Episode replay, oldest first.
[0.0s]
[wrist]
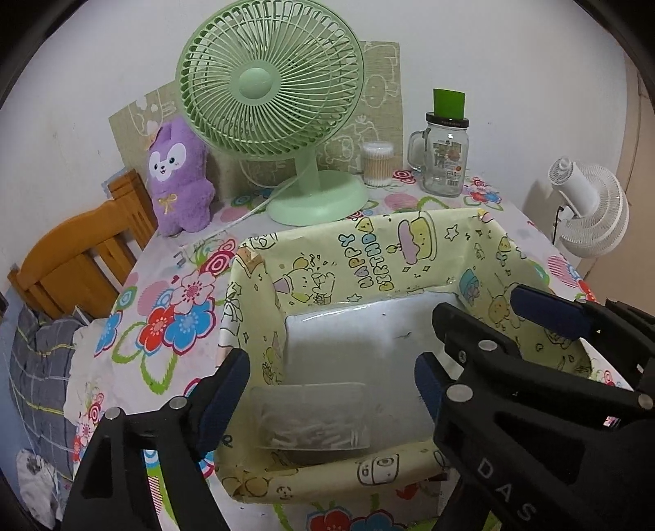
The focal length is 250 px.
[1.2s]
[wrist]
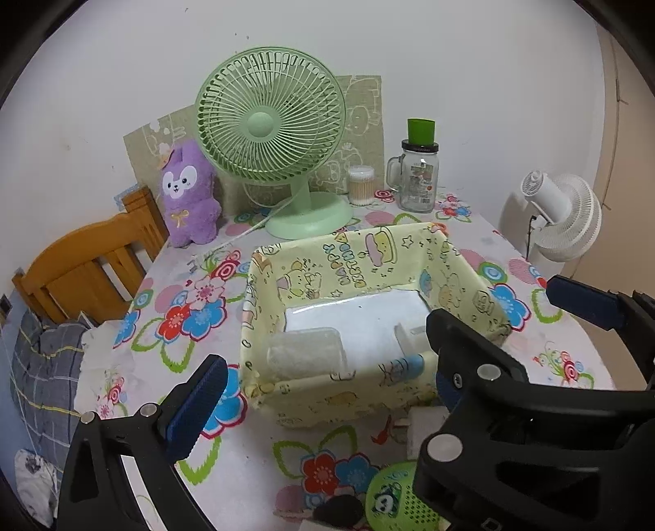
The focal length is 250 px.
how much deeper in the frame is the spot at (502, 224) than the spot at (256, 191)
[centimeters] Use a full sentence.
The spot at (502, 224) is more remote from the camera than the spot at (256, 191) by 17.8 centimeters.
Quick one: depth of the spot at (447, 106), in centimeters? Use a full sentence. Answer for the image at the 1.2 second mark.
The spot at (447, 106) has a depth from the camera of 44.9 centimeters.
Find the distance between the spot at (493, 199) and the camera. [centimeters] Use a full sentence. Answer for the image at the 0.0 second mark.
The spot at (493, 199) appears at a camera distance of 37.8 centimeters.
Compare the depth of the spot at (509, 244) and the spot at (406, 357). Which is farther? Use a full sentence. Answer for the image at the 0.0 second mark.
Between the spot at (509, 244) and the spot at (406, 357), the more distant from the lens is the spot at (406, 357).
